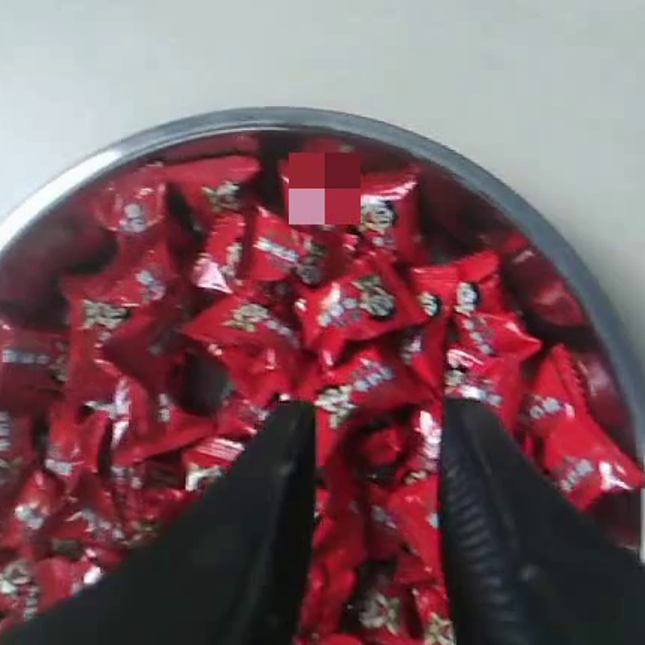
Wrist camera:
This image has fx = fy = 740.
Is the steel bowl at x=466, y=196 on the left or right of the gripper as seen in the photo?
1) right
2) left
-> 1
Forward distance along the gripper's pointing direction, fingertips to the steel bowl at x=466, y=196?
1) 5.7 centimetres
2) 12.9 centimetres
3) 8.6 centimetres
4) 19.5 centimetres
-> 2
